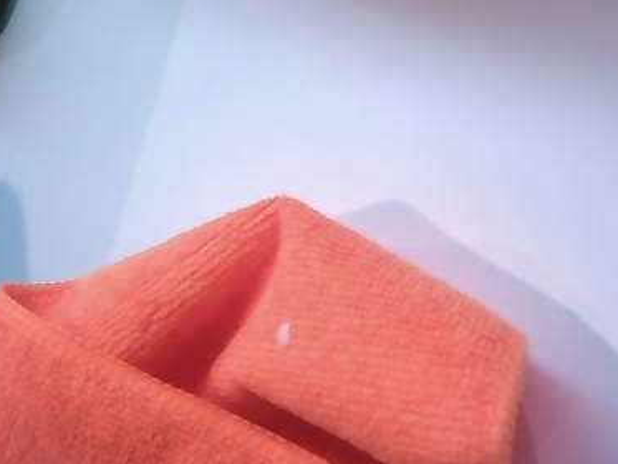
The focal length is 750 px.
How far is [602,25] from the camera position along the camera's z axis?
0.19 metres

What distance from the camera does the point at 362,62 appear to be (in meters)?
0.23

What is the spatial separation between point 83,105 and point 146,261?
0.16 meters

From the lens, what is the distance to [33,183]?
1.129ft

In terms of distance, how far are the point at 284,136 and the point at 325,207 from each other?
0.102 ft

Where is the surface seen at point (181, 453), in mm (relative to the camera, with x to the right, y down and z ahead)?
(-31, 53, 177)

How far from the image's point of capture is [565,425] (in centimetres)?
17.4

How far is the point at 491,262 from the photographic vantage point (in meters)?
0.19

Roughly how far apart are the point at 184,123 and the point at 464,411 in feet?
0.57

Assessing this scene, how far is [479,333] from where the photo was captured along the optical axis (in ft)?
0.50

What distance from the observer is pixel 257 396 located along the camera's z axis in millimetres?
176

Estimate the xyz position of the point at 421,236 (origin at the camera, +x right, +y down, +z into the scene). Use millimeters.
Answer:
(30, 1, 206)

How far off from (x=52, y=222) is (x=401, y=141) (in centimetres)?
18.0

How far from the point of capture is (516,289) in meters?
0.19

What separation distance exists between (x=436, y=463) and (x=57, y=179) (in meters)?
0.24

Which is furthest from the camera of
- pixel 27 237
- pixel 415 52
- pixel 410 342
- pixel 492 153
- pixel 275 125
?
pixel 27 237

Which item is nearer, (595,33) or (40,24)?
(595,33)

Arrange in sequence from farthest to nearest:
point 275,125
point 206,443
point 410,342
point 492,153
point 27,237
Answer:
1. point 27,237
2. point 275,125
3. point 492,153
4. point 206,443
5. point 410,342

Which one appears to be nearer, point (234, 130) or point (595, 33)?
point (595, 33)

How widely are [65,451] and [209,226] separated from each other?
6.7 cm

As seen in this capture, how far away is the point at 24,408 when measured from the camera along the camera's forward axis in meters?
0.18

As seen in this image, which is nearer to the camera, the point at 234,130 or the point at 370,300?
the point at 370,300

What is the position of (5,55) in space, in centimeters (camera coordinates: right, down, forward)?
(-15.7, -9.2, 38.3)
